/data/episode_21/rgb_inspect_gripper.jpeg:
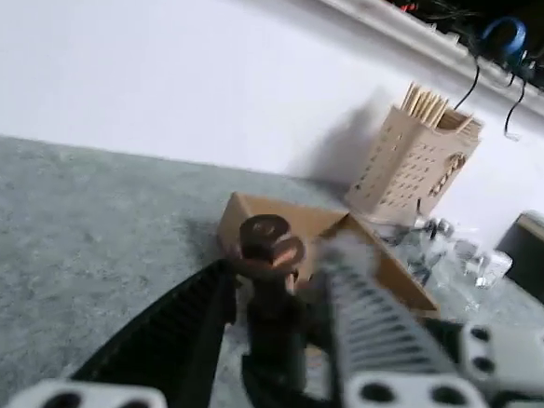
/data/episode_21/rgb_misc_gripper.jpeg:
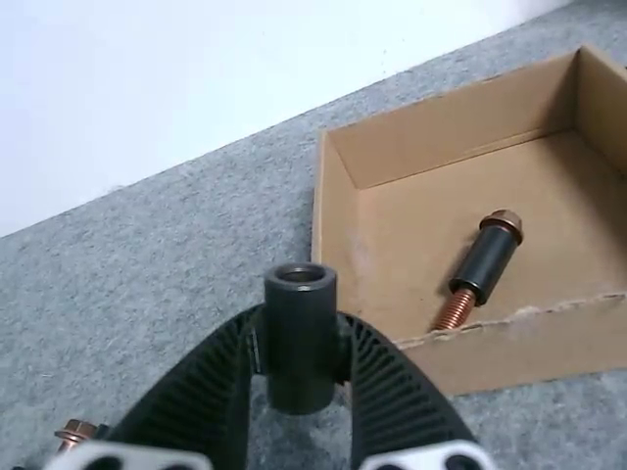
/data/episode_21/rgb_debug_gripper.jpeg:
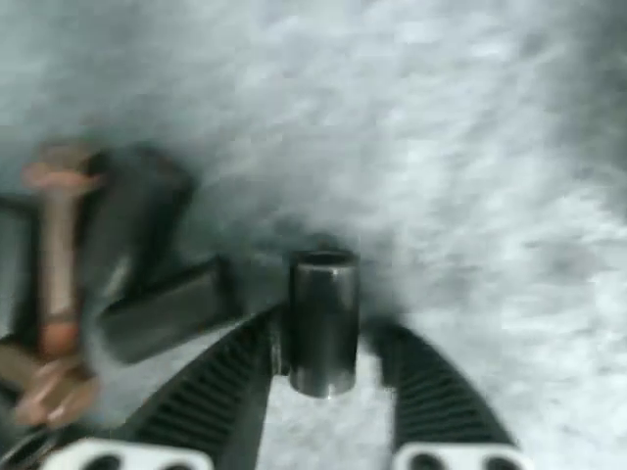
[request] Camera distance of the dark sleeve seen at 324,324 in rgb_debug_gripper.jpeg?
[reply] The distance from the camera to the dark sleeve seen at 324,324 in rgb_debug_gripper.jpeg is 4.1 inches.
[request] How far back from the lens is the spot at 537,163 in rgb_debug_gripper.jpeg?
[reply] The distance between the camera and the spot at 537,163 in rgb_debug_gripper.jpeg comes out to 4.1 inches.
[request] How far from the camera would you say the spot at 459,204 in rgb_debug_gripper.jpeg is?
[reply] Looking through the camera, the spot at 459,204 in rgb_debug_gripper.jpeg is about 4.3 inches away.
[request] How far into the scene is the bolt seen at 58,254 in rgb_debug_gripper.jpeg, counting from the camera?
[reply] Looking through the camera, the bolt seen at 58,254 in rgb_debug_gripper.jpeg is about 4.8 inches away.
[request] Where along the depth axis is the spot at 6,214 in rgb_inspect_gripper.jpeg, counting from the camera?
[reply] The spot at 6,214 in rgb_inspect_gripper.jpeg is at a depth of 12.5 inches.
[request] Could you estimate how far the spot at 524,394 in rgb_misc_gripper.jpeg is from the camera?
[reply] The camera is separated from the spot at 524,394 in rgb_misc_gripper.jpeg by 6.5 inches.
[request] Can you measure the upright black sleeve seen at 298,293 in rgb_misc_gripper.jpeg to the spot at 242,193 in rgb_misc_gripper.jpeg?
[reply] The distance from the upright black sleeve seen at 298,293 in rgb_misc_gripper.jpeg to the spot at 242,193 in rgb_misc_gripper.jpeg is 9.7 inches.
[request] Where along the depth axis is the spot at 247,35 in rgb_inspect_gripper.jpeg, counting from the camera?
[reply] Along the camera's viewing axis, the spot at 247,35 in rgb_inspect_gripper.jpeg is 18.7 inches out.
